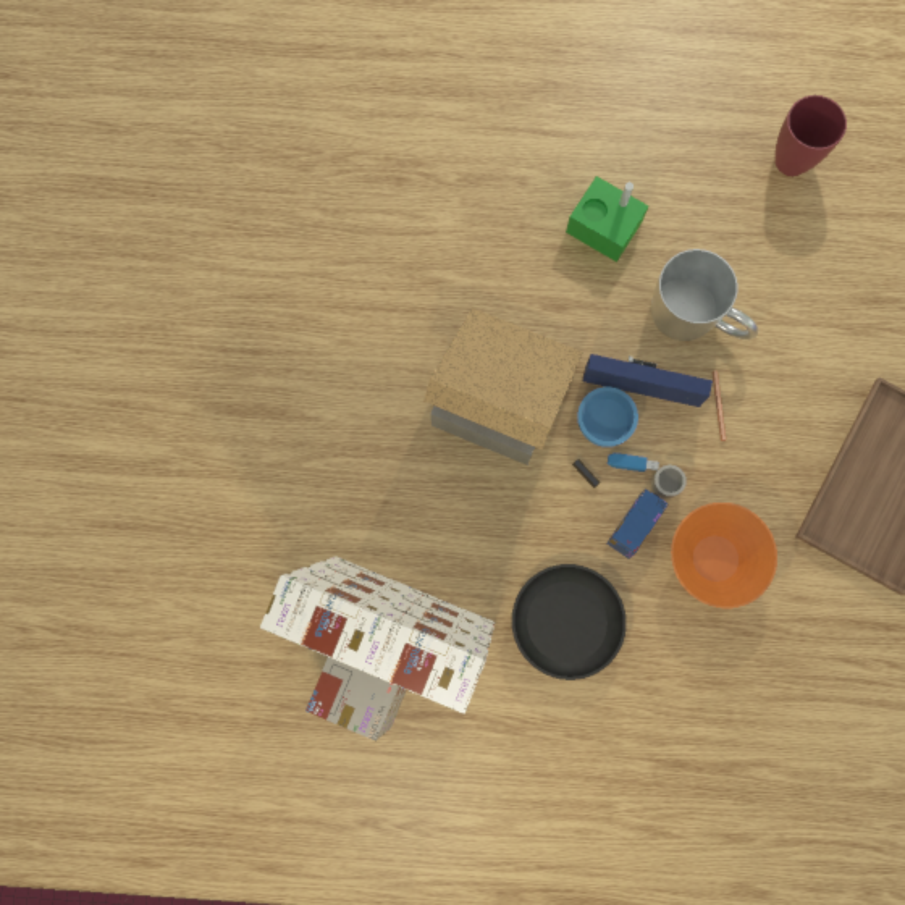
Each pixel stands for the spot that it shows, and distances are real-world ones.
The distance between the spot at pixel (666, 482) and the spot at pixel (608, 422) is 8.1 cm.
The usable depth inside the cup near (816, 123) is 7.6 cm.
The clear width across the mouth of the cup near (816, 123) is 5.5 cm.
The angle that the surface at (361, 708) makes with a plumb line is 90 deg.
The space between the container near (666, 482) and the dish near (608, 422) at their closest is 4.2 cm.
